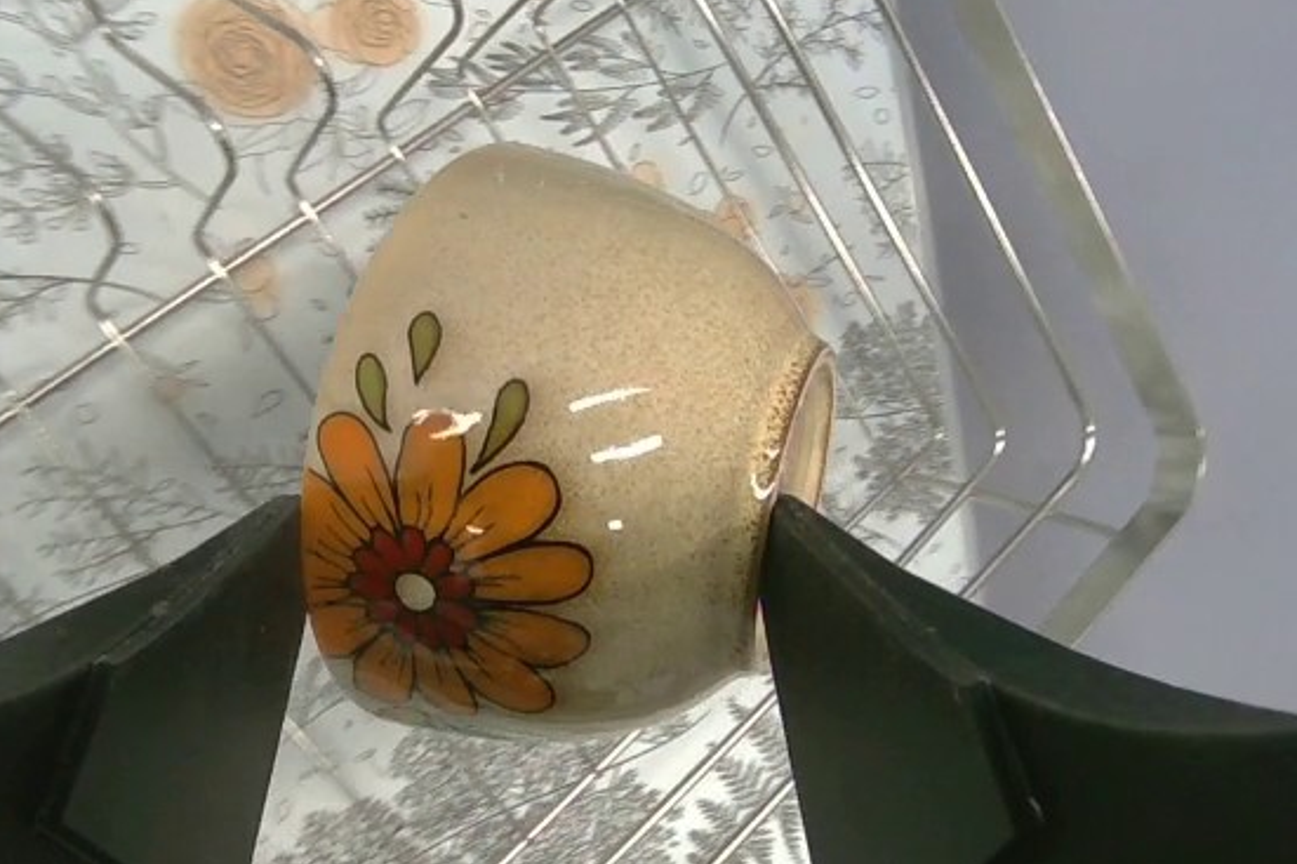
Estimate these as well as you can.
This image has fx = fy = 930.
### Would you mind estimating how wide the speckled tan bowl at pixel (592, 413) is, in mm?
68 millimeters

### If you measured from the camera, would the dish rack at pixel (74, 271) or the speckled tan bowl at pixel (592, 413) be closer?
the speckled tan bowl

